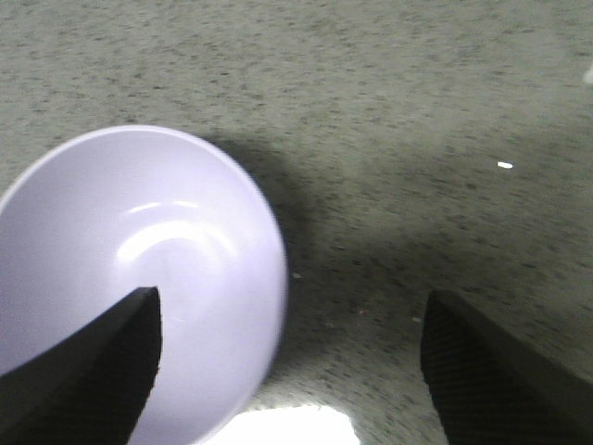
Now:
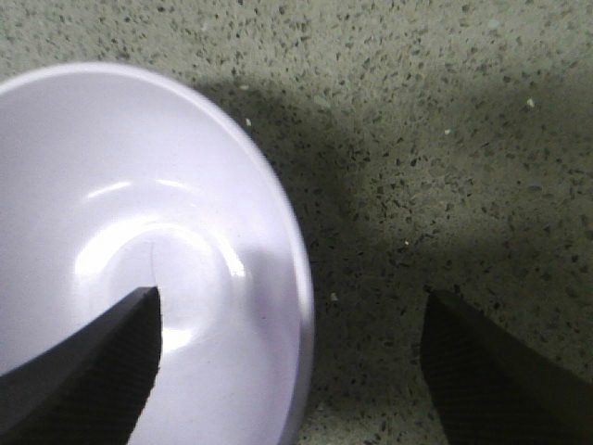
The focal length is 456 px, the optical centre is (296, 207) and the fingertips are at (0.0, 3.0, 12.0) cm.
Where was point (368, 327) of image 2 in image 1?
[322, 293]
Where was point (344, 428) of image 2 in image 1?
[310, 363]
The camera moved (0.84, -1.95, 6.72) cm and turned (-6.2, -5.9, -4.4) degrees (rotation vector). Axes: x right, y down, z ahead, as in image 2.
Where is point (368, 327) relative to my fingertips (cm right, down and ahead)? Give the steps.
Same point in image 1: (322, 293)
Lens distortion: small
Without the rotation = (322, 293) rotated by (6.2, 5.9, 4.4) degrees = (364, 247)
Disparity in y = 247 - 327 = -80 px
Pixels from centre = 247 - 207 = 40 px
Depth = (focal length * move down - pixels from centre * move ahead) / disparity = (456 * (-1.95) - 40 * 6.72) / (-80) = (-889.2 - 268.8) / (-80) = -1158 / (-80) = 14.5 cm
Right of the camera = (x - centre x) * depth / focal length = (368 - 296) * 14.5 / 456 = 2.3 cm
Down from the camera = (y - centre y) * depth / focal length = (327 - 207) * 14.5 / 456 = 3.8 cm
Offset = (right, down, depth) - fingertips = (2.3, 3.8, 14.5) - (0.0, 3.0, 12.0) = (2.3, 0.8, 2.5) cm
Would the fingertips close on that exact spot? no
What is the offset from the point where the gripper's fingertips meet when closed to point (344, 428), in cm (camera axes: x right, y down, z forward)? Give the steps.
Same point in image 1: (310, 363)
Lens distortion: small
Without the rotation = (310, 363) rotated by (6.2, 5.9, 4.4) degrees = (346, 313)
Disparity in y = 313 - 428 = -115 px
Pixels from centre = 313 - 207 = 106 px
Depth = (focal length * move down - pixels from centre * move ahead) / disparity = (456 * (-1.95) - 106 * 6.72) / (-115) = (-889.2 - 712.32) / (-115) = -1601.52 / (-115) = 13.9 cm
Right of the camera = (x - centre x) * depth / focal length = (344 - 296) * 13.9 / 456 = 1.5 cm
Down from the camera = (y - centre y) * depth / focal length = (428 - 207) * 13.9 / 456 = 6.7 cm
Offset = (right, down, depth) - fingertips = (1.5, 6.7, 13.9) - (0.0, 3.0, 12.0) = (1.5, 3.7, 1.9) cm
Would the fingertips close on that exact spot? no
